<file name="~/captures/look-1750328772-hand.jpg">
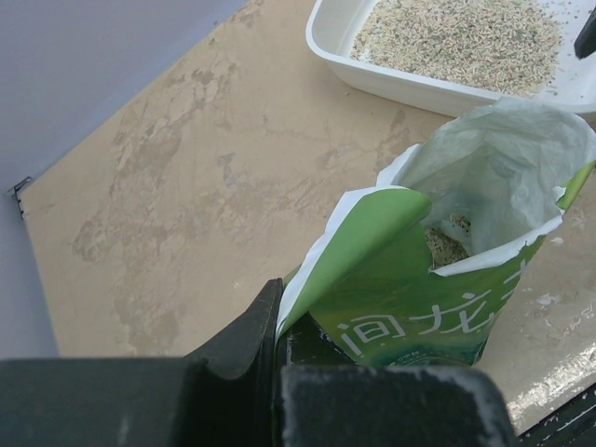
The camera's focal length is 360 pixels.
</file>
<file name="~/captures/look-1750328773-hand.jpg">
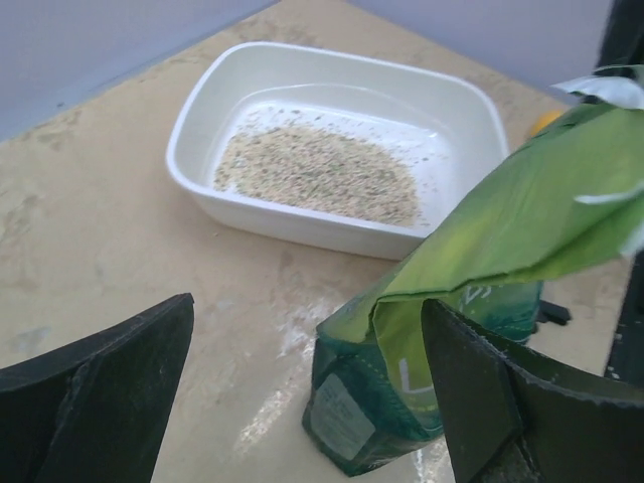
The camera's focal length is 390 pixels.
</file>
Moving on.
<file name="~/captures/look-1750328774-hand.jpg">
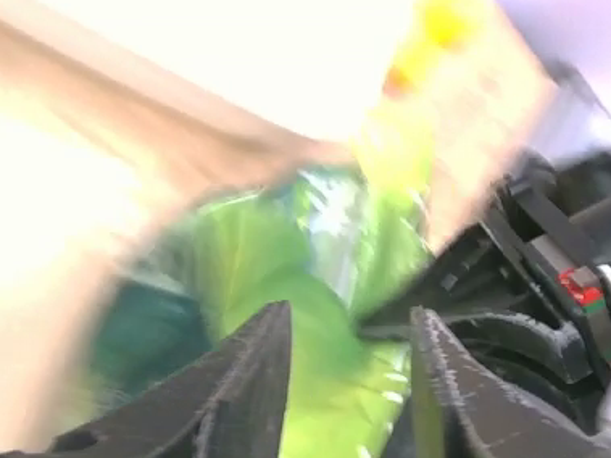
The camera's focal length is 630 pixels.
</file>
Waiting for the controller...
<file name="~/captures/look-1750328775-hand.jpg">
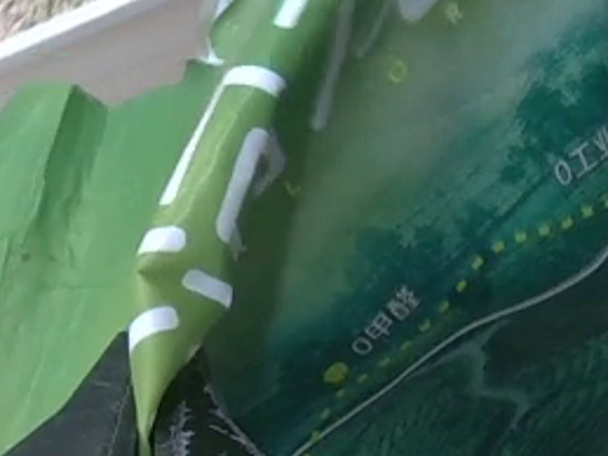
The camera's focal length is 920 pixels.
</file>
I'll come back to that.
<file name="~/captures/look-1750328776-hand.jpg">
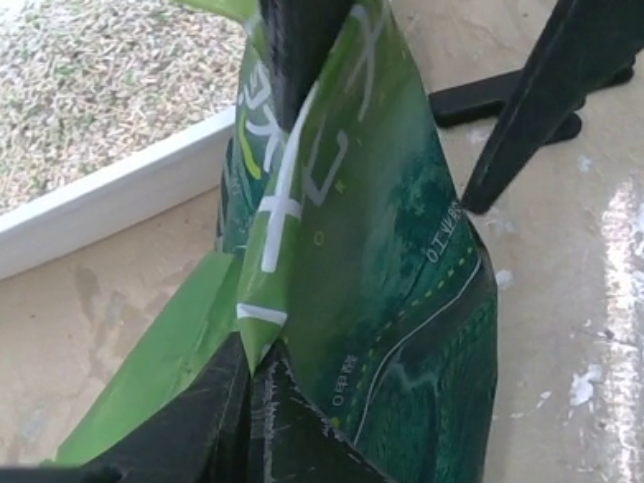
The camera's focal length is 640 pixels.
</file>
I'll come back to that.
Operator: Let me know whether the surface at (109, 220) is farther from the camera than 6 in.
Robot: yes
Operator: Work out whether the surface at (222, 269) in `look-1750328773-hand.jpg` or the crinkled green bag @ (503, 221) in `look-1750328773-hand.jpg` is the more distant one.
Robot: the surface at (222, 269) in `look-1750328773-hand.jpg`
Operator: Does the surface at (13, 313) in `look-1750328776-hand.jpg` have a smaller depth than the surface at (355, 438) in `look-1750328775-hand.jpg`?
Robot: no
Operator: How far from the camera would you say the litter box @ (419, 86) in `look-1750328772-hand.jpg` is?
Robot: approximately 14.9 in
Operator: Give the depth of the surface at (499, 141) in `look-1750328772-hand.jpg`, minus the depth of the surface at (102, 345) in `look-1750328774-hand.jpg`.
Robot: -7.5 in
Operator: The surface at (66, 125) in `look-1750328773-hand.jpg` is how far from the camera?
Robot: approximately 19.6 in
